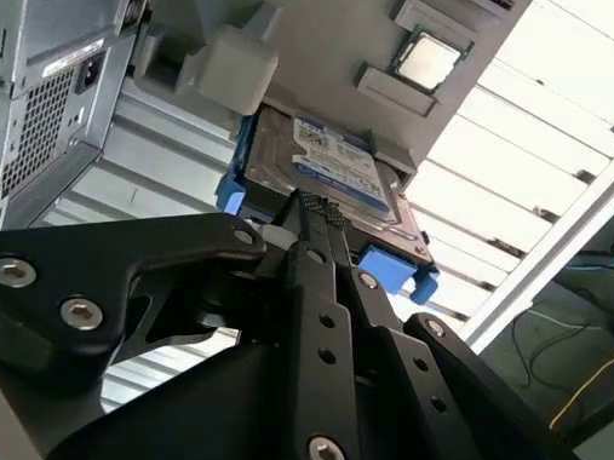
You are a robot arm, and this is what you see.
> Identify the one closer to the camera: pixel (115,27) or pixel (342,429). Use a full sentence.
Of pixel (115,27) and pixel (342,429), the one in front from the camera's view is pixel (342,429).
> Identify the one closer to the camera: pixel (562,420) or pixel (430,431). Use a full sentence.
Of pixel (562,420) and pixel (430,431), the one in front from the camera's view is pixel (430,431).
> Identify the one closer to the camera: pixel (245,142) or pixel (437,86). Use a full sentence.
Of pixel (245,142) and pixel (437,86), the one in front from the camera's view is pixel (245,142).
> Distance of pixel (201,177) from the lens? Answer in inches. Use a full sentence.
Pixel (201,177) lies at roughly 15.2 inches from the camera.
